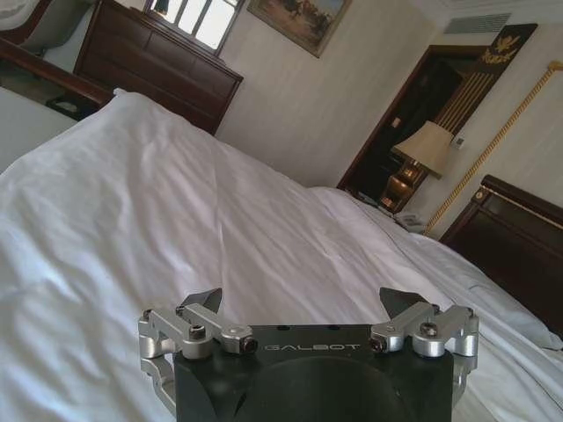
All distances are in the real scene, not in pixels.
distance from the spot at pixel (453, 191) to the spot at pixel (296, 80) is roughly 1.9 m
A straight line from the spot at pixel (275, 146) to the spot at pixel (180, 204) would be 3.0 m long.
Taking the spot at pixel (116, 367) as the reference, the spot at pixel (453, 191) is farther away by 2.2 m.
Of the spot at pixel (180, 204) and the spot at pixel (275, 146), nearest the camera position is the spot at pixel (180, 204).
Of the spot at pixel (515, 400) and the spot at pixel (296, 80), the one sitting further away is the spot at pixel (296, 80).
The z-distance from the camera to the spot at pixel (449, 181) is 2.6 m.
